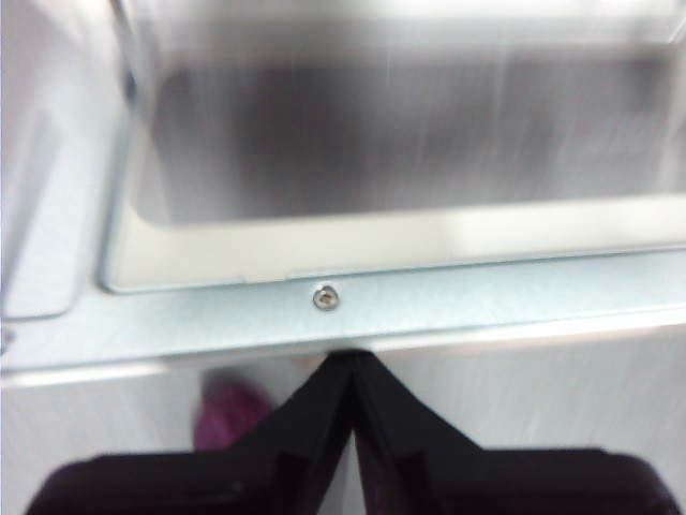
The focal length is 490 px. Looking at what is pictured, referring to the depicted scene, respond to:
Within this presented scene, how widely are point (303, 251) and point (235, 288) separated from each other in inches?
1.05

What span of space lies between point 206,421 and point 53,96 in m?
0.165

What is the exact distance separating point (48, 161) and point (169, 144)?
92 millimetres

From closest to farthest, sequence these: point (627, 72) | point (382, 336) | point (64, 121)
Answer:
1. point (382, 336)
2. point (64, 121)
3. point (627, 72)

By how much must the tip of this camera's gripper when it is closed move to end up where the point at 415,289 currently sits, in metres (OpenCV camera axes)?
(0.016, -0.022, 0.003)

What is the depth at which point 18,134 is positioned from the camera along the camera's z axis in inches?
6.02

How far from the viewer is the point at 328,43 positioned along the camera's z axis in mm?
238

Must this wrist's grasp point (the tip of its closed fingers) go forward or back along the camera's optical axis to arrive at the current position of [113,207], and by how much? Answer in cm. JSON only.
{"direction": "forward", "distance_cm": 1.8}

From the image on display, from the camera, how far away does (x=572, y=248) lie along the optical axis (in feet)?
0.498

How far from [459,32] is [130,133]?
166 millimetres

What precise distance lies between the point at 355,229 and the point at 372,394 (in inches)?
2.39

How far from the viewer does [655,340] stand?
0.278 meters

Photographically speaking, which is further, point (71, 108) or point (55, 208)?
point (71, 108)

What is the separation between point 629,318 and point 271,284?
0.094 meters

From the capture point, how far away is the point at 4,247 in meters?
0.126

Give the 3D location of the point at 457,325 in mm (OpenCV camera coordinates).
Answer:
(26, 17, 120)

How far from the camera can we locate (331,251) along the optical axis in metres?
0.141

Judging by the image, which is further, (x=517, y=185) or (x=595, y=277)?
(x=517, y=185)

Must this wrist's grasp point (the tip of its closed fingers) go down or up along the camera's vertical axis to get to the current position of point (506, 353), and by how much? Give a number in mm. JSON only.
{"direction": "down", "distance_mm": 23}

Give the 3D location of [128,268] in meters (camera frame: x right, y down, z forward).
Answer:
(-0.059, 0.003, 0.130)

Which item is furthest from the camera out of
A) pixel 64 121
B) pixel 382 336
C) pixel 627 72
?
pixel 627 72

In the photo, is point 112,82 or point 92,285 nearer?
point 92,285

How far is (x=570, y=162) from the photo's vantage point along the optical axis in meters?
0.263

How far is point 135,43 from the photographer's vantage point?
0.691ft

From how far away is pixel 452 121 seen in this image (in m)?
0.258

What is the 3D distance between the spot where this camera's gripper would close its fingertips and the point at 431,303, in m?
0.027

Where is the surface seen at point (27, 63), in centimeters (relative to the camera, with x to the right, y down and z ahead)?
(-11.4, -6.9, 17.2)
